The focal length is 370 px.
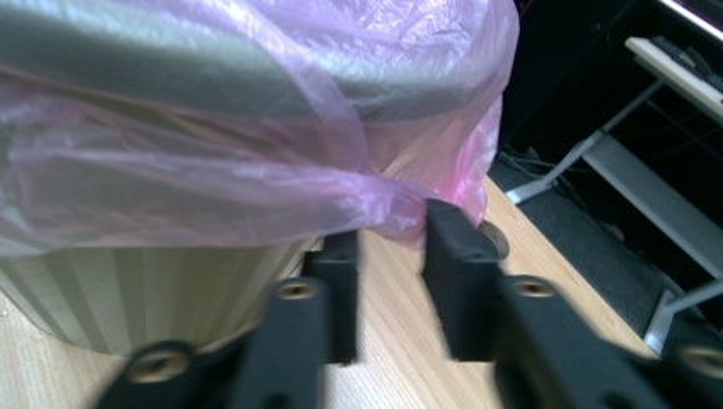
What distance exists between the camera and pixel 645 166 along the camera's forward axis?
5.184ft

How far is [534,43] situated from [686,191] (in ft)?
2.937

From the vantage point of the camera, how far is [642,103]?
149.5 centimetres

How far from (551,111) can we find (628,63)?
31.4cm

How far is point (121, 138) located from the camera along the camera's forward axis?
70 mm

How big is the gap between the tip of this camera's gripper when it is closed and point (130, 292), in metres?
0.101

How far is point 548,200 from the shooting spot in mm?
1821

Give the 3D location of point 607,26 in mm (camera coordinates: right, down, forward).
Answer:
(861, -620, 1281)

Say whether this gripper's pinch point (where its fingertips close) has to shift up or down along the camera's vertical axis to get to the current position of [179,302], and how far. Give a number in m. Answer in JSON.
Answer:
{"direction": "down", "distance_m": 0.032}

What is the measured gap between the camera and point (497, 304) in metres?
0.070

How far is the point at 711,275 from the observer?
4.855ft

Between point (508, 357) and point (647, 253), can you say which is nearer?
point (508, 357)

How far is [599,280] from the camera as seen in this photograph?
1571 mm

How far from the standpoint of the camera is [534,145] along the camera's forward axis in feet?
6.221

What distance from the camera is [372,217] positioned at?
0.088 m

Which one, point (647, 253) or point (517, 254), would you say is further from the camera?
point (647, 253)

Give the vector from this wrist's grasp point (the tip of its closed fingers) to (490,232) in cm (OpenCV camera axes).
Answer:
(12.6, 2.3, 27.2)

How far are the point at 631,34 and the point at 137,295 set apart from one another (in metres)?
1.732

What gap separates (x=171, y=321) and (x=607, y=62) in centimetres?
172.9

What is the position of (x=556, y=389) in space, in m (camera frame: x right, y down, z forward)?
(0.025, 0.024, 0.047)

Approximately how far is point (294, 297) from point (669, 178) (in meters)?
2.021

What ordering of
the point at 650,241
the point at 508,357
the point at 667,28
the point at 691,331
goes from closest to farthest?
the point at 508,357
the point at 667,28
the point at 691,331
the point at 650,241

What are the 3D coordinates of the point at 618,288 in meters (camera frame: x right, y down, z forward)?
(1.112, 0.365, 1.589)

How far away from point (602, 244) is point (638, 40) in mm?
950

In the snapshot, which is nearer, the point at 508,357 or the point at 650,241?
the point at 508,357

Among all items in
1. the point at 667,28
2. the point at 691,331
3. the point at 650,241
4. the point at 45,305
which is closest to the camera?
the point at 45,305

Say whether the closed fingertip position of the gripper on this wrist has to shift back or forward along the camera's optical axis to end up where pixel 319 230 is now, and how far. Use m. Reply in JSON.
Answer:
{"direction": "back", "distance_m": 0.026}
